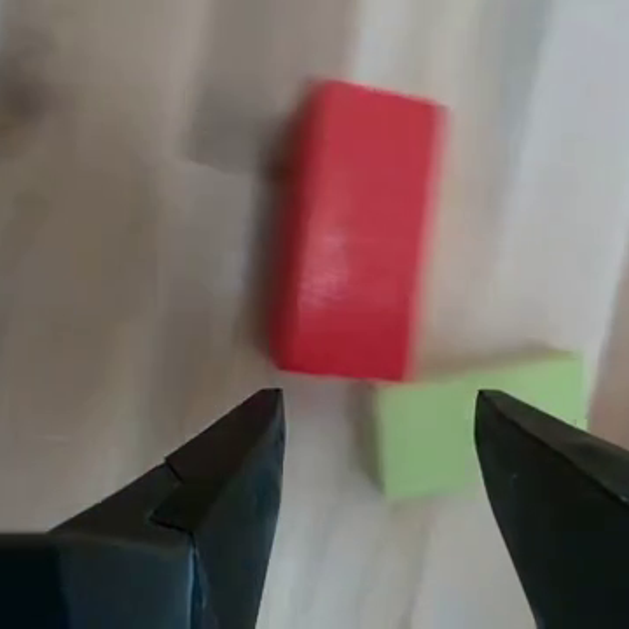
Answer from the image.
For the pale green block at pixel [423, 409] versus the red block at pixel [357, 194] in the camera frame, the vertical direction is down.
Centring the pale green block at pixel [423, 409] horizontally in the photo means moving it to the left.
